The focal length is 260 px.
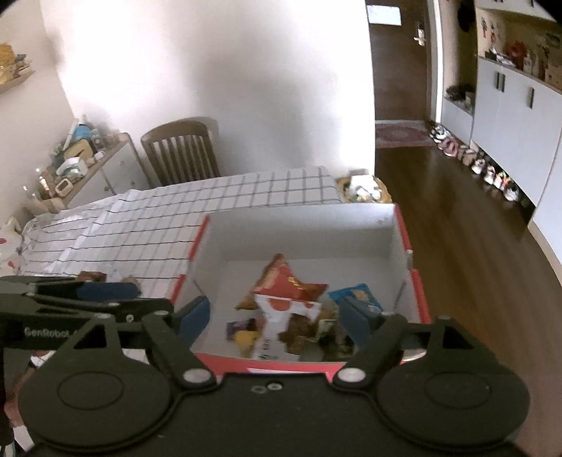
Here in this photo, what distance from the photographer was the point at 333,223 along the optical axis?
14.44 inches

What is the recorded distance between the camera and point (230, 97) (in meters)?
1.082

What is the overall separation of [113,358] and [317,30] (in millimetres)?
1216

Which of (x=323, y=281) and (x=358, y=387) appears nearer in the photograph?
(x=358, y=387)

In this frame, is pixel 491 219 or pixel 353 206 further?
pixel 491 219

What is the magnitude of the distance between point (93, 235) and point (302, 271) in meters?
0.601

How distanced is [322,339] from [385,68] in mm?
2839

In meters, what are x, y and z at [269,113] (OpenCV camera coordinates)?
(-0.032, -0.597, 1.135)

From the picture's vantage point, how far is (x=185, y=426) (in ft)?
0.129

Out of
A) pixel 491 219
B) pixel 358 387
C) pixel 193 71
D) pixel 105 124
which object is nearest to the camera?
pixel 358 387

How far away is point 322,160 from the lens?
4.252 feet

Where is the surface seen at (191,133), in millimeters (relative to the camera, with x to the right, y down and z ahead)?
(-402, -506, 1127)

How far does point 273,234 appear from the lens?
0.397 metres

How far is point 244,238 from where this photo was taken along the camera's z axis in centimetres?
41.1

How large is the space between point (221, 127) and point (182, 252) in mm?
916

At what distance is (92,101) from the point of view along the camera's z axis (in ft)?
3.425

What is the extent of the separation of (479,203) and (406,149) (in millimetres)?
902

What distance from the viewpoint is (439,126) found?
2.123m

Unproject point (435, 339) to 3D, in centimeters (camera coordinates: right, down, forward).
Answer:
(5.1, 3.2, 6.9)

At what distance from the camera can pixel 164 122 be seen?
3.852ft

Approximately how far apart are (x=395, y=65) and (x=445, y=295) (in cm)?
235.3

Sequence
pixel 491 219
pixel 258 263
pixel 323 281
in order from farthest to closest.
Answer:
pixel 491 219 > pixel 258 263 > pixel 323 281

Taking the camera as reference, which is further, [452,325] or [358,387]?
[452,325]
